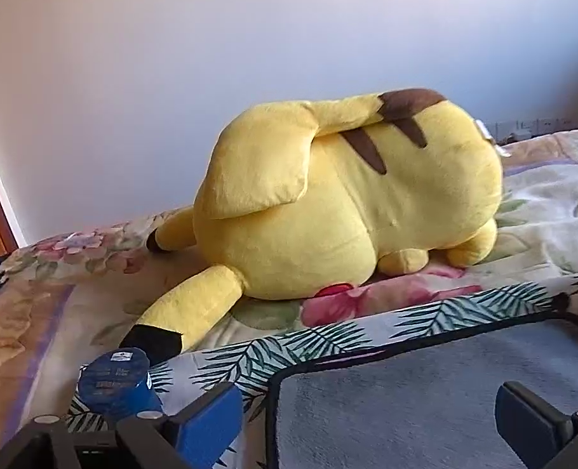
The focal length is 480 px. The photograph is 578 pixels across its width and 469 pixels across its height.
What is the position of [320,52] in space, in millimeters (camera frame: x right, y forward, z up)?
(82, 1419, 577)

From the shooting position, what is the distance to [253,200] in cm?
48.6

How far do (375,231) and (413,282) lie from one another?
7.3 centimetres

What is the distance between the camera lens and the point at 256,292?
0.531 meters

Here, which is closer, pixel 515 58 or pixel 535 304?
pixel 535 304

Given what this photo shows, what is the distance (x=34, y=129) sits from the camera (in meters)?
1.496

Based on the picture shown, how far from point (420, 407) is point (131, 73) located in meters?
1.426

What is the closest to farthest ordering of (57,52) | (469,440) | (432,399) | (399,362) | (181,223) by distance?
1. (469,440)
2. (432,399)
3. (399,362)
4. (181,223)
5. (57,52)

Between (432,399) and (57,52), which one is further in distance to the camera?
(57,52)

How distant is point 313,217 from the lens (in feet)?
1.693

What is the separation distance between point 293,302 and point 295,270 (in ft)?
0.132

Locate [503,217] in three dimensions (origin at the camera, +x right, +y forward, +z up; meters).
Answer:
(0.305, 0.630, 0.029)

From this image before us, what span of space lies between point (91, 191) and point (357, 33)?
1.054m

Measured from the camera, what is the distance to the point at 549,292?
1.427 ft

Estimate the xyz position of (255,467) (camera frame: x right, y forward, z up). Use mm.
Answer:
(-31, 328, -175)

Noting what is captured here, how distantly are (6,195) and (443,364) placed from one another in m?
1.743

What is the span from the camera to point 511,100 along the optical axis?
4.820ft

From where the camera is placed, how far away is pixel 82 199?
5.318 feet

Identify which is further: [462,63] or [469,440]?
[462,63]

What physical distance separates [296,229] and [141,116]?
1175 mm

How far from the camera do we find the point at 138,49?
1.399 metres

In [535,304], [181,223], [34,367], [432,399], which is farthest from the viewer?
[181,223]

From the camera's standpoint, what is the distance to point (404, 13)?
4.453 feet
